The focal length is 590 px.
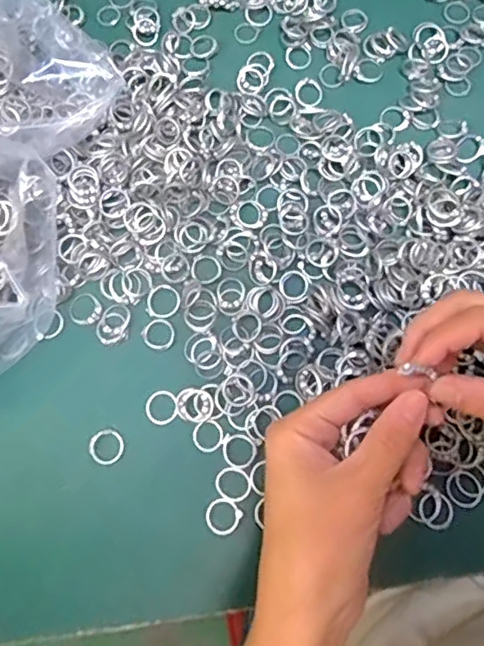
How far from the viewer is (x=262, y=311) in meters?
0.395

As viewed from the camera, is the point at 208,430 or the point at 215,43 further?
the point at 215,43

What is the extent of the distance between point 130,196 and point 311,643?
277 millimetres

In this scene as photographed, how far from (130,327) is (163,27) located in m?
0.235

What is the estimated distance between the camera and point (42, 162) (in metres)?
0.383

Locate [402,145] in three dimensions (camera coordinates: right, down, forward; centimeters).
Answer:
(11.5, -12.7, 40.9)

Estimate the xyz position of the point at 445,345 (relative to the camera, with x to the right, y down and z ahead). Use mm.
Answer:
(93, 9, 274)

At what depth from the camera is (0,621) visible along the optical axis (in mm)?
374

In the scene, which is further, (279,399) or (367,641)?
(367,641)

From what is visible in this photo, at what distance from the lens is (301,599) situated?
0.259 m

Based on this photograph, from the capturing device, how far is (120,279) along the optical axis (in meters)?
0.402

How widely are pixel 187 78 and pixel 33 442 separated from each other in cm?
27.4

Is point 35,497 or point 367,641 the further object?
point 367,641

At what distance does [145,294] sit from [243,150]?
125 mm

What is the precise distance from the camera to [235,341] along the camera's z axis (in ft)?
1.289

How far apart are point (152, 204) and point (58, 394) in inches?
5.46

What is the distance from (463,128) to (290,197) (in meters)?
0.136

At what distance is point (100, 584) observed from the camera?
374mm

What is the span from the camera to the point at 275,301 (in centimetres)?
39.6

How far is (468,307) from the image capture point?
0.920 feet

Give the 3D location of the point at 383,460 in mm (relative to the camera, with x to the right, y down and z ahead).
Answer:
(61, 58, 269)
